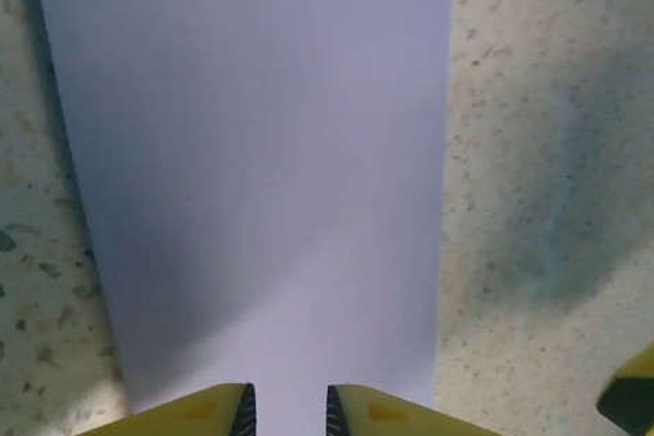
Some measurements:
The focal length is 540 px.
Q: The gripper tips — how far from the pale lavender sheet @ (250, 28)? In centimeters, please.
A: 6.8
